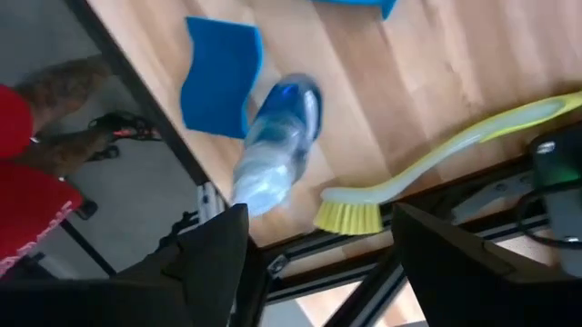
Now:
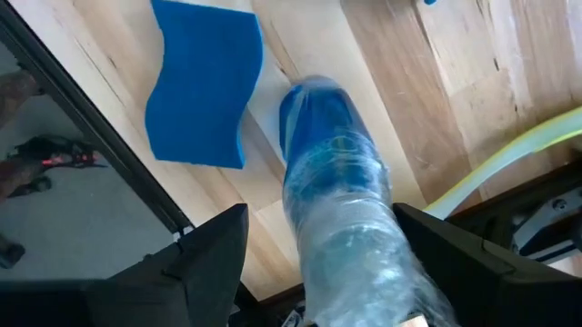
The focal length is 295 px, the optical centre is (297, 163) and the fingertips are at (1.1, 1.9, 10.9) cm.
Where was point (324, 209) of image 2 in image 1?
[250, 150]
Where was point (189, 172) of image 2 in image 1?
[211, 140]
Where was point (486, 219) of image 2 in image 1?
[439, 196]
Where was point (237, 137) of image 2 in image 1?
[242, 115]
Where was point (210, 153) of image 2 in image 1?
[223, 125]
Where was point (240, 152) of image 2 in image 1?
[243, 125]
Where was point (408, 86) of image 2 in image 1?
[375, 83]
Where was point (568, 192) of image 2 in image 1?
[510, 177]
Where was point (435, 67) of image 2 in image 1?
[396, 68]
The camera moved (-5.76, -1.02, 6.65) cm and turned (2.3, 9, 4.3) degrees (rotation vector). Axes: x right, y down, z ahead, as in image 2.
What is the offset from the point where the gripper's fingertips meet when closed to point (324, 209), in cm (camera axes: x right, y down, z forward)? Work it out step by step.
In image 1: (250, 150)
Lens distortion: small
Without the rotation = (250, 150) rotated by (-2.3, -9, -4.3) degrees = (201, 167)
Parallax in x = 201 - 324 = -123 px
Pixels from centre = 201 - 297 = -96 px
Depth = (focal length · move right - pixels from centre · move ahead) / parallax = (295 · (-5.76) - (-96) · 6.65) / (-123) = (-1699.2 - (-638.4)) / (-123) = -1060.8 / (-123) = 8.6 cm
Right of the camera = (x - centre x) · depth / focal length = (324 - 297) · 8.6 / 295 = 0.8 cm
Down from the camera = (y - centre y) · depth / focal length = (209 - 163) · 8.6 / 295 = 1.3 cm
Offset = (right, down, depth) - fingertips = (0.8, 1.3, 8.6) - (1.1, 1.9, 10.9) = (-0.3, -0.6, -2.3) cm
Is that point where the fingertips would close? maybe
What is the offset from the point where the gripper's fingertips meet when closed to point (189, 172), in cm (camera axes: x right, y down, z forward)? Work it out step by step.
In image 1: (211, 140)
Lens distortion: small
Without the rotation = (211, 140) rotated by (-2.3, -9, -4.3) degrees = (157, 160)
Parallax in x = 157 - 189 = -32 px
Pixels from centre = 157 - 297 = -140 px
Depth = (focal length · move right - pixels from centre · move ahead) / parallax = (295 · (-5.76) - (-140) · 6.65) / (-32) = (-1699.2 - (-931)) / (-32) = -768.2 / (-32) = 24.0 cm
Right of the camera = (x - centre x) · depth / focal length = (189 - 297) · 24.0 / 295 = -8.8 cm
Down from the camera = (y - centre y) · depth / focal length = (172 - 163) · 24.0 / 295 = 0.7 cm
Offset = (right, down, depth) - fingertips = (-8.8, 0.7, 24.0) - (1.1, 1.9, 10.9) = (-9.9, -1.2, 13.1) cm
Is that point where the fingertips would close? no
